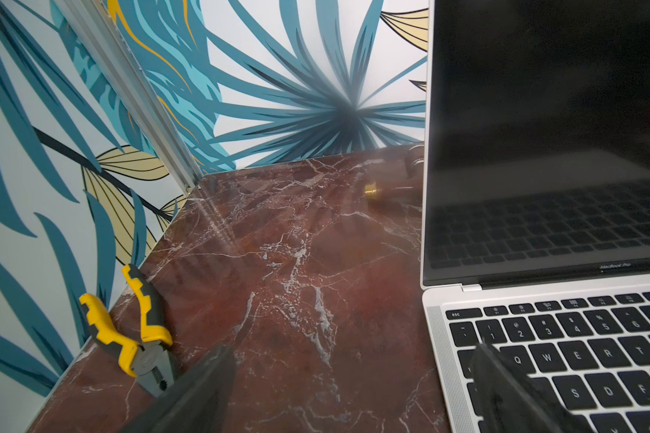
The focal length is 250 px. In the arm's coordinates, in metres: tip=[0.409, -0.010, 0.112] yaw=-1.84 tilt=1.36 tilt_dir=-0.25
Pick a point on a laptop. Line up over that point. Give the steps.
Laptop: pixel (566, 216)
Where the gripper would land: (369, 428)
Offset right in the picture ≈ 0.141 m
Offset up in the picture ≈ 0.083 m
Picture right, in the arm's axes = (cos(yaw), sin(yaw)) = (cos(-1.84), sin(-1.84)) = (-0.266, -0.964)
Picture up, in the arm's axes = (-sin(yaw), cos(yaw)) = (0.964, -0.266)
Move = offset right * picture right + offset up * picture up = 0.141 * (-0.266, -0.964) + 0.083 * (0.964, -0.266) = (0.043, -0.158) m
Goal = tip + move = (0.409, -0.010) + (0.043, -0.158) = (0.452, -0.168) m
Distance to move = sqrt(0.043^2 + (-0.158)^2) = 0.164 m
Lined up to begin with (within 0.02 m)? 0.164 >= 0.02, so no
